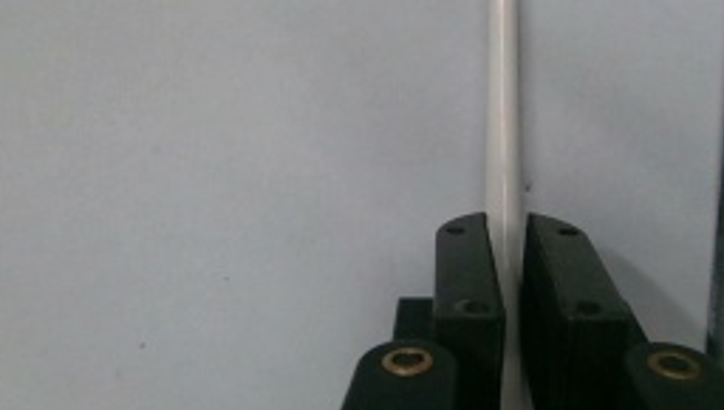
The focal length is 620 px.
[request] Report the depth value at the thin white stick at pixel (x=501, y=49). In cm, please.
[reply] 12.3
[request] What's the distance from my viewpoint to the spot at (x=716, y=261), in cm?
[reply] 10.2
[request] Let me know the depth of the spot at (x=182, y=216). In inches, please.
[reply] 4.9
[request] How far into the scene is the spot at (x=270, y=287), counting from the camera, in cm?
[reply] 11.8
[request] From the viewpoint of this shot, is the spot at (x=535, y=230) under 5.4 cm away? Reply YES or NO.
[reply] NO
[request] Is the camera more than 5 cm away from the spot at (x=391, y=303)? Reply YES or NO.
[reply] YES
